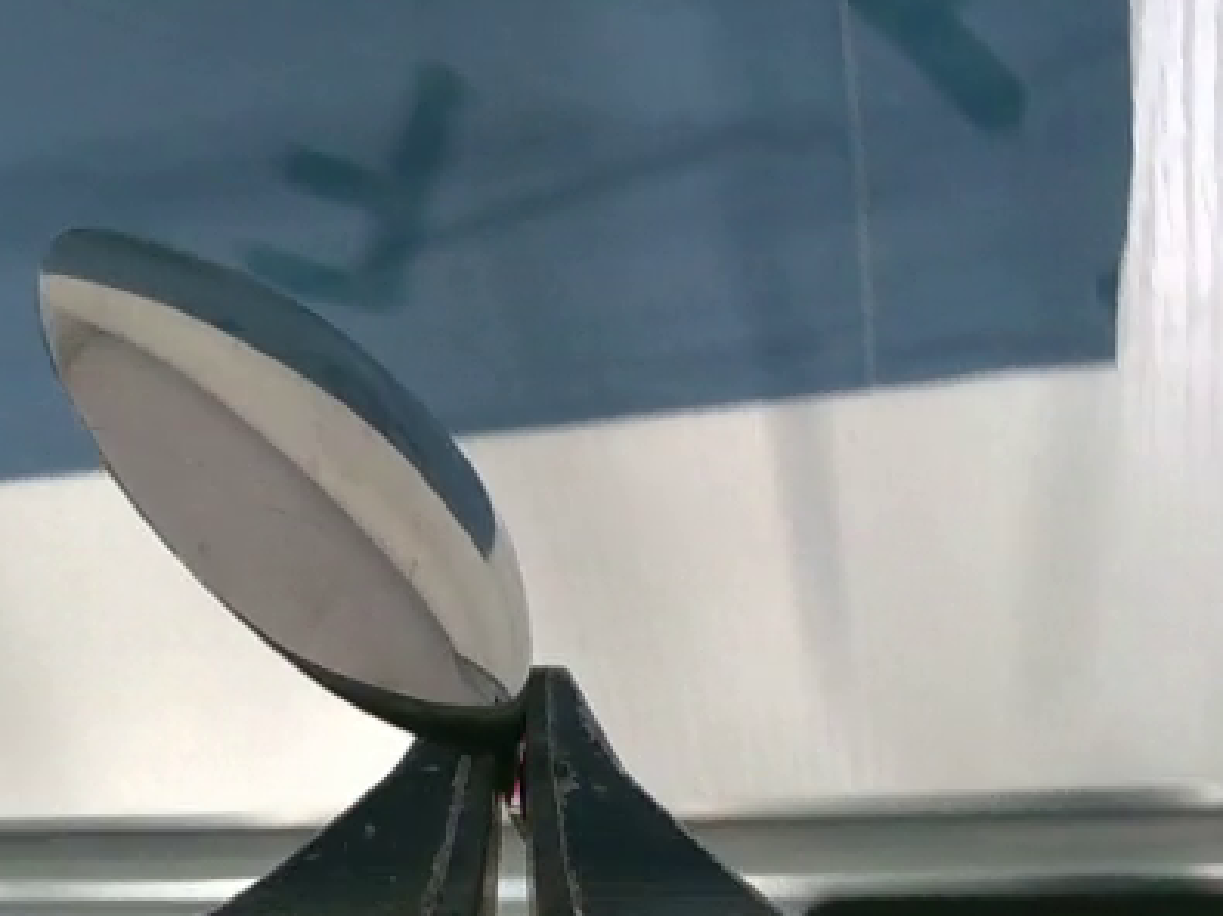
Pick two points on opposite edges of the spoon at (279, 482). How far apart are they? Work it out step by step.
True size ≈ 3.0 cm
Opposite edges: (191, 571), (388, 374)
Apparent size = √((388 − 191)² + (571 − 374)²) = 279 px
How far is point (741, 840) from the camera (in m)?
0.361
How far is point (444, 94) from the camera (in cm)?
25.5
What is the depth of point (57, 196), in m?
0.283
